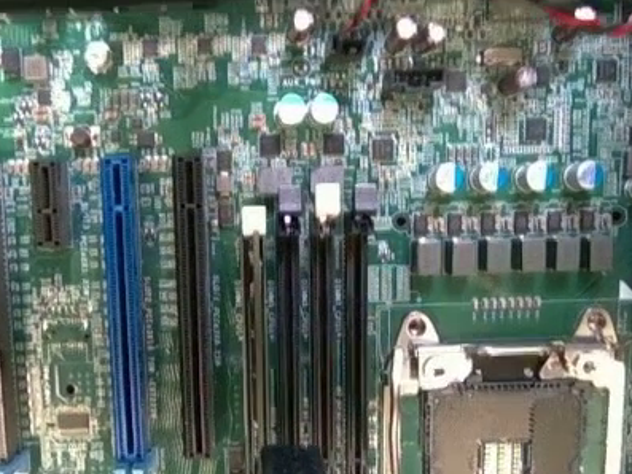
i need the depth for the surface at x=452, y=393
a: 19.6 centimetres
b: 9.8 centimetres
a
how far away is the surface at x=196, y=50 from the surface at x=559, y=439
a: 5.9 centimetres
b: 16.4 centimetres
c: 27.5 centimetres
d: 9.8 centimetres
b
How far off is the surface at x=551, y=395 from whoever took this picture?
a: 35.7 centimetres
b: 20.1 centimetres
b
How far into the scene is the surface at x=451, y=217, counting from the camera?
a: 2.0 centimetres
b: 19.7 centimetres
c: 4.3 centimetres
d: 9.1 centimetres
b
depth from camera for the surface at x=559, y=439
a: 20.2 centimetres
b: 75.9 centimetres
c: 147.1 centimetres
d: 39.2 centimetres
a
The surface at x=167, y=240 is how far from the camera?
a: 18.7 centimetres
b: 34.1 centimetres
a
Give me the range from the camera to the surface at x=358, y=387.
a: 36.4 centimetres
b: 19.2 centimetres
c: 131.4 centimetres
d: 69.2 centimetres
b
